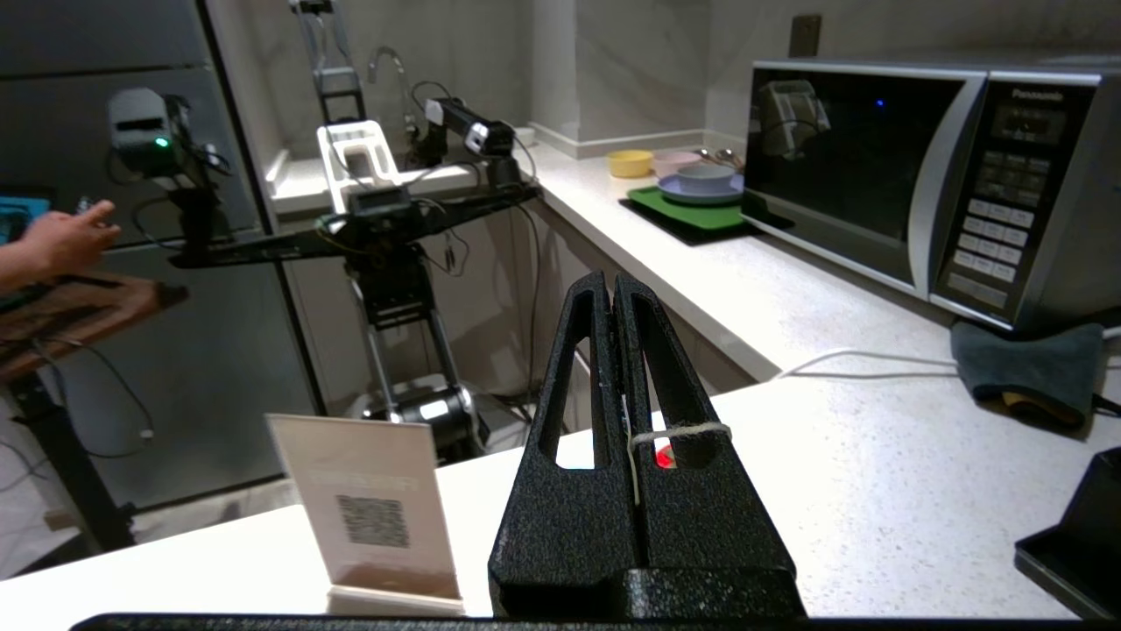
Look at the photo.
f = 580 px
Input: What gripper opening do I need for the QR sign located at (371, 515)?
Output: Roughly 4.3 cm.
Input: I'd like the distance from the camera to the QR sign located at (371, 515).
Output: Approximately 36.4 cm.
